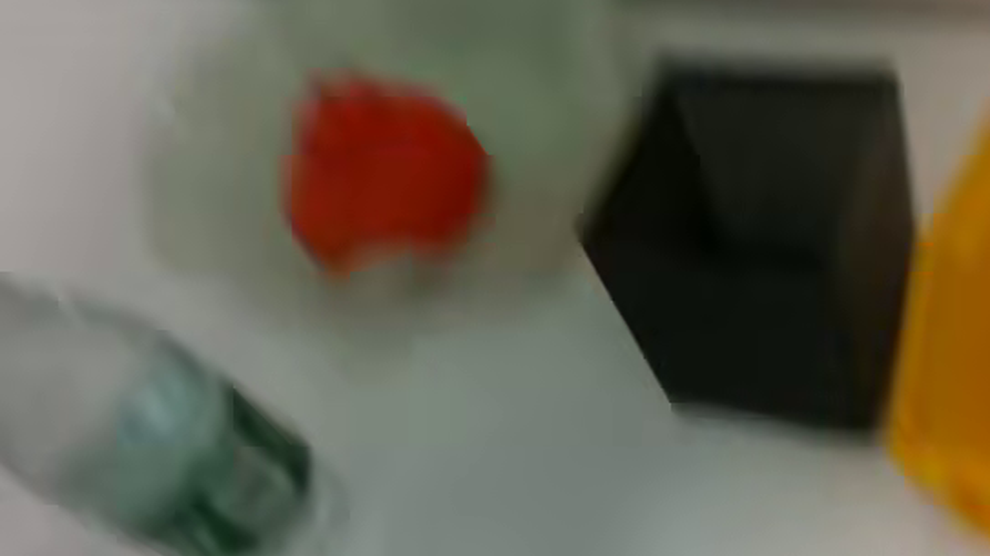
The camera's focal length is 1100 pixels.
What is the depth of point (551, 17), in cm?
50.3
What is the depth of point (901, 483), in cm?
35.6
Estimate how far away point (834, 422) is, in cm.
36.0
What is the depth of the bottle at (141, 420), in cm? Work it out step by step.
Actual span ≈ 5.8 cm
Endpoints: (93, 517), (179, 345)
Apparent span = sqrt((179 - 93)^2 + (517 - 345)^2) = 192 px
Distance = focal length * actual span / apparent span = 1100 * 5.8 / 192 = 33.2 cm
